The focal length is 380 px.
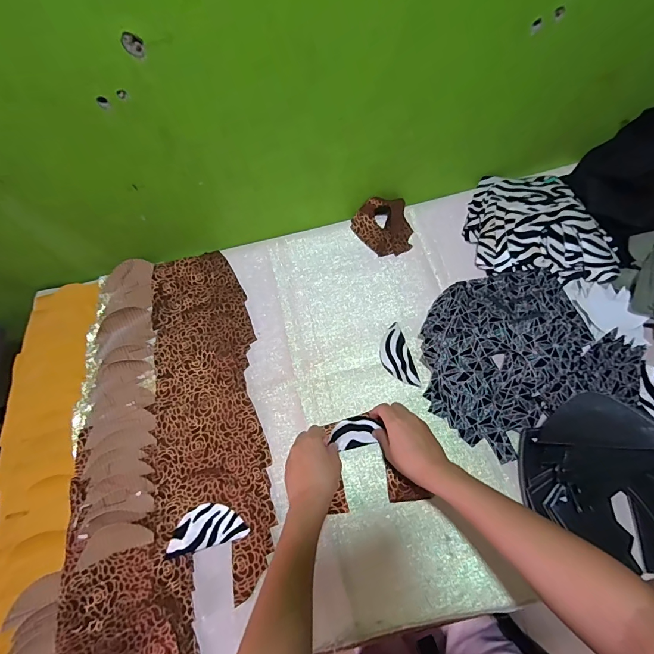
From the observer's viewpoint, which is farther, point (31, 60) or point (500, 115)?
point (500, 115)

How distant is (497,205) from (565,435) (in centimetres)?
37.0

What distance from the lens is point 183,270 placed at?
2.201ft

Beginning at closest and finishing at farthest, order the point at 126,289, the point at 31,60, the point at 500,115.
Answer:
the point at 31,60 < the point at 500,115 < the point at 126,289

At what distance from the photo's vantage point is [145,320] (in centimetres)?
64.0

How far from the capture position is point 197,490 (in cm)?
52.6

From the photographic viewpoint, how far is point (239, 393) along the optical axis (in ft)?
1.893

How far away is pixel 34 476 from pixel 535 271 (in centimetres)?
80.1

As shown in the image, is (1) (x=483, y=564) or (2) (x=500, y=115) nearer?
(1) (x=483, y=564)

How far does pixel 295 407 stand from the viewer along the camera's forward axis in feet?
1.858

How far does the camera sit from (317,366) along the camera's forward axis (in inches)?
23.21

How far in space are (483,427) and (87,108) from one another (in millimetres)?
631

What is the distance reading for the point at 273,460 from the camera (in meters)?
0.539

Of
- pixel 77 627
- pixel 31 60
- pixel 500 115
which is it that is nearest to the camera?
pixel 31 60

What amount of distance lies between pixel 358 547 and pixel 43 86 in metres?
0.644

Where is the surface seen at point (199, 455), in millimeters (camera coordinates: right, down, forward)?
(-182, 183, 542)

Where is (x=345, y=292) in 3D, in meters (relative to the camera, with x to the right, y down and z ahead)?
(0.031, -0.058, 0.636)

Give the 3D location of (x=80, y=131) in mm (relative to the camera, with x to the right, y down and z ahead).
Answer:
(-298, -236, 459)

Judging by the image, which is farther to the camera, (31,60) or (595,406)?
(595,406)

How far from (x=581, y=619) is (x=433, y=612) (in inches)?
7.58

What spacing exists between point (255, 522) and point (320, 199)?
0.498m

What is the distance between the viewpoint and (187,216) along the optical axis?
615 mm

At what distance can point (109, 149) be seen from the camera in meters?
0.484
